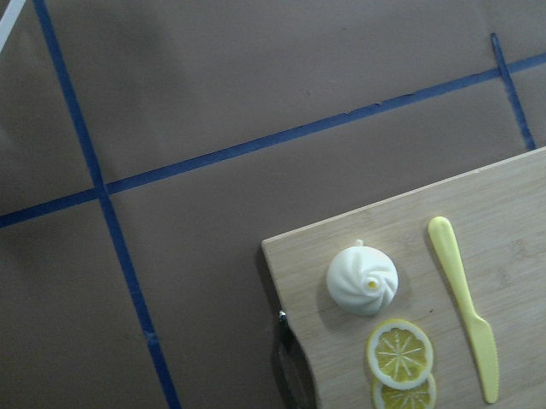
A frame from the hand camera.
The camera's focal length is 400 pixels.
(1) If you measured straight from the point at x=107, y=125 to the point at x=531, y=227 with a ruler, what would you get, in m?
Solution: About 0.398 m.
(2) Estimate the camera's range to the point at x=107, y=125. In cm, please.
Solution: About 35.0 cm.
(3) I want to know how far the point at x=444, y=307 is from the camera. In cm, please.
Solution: About 35.2 cm.
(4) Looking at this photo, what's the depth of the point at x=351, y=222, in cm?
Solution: About 34.7 cm.
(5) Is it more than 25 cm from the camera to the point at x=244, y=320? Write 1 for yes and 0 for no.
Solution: 1
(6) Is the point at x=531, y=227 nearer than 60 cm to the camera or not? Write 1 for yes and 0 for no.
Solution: 1
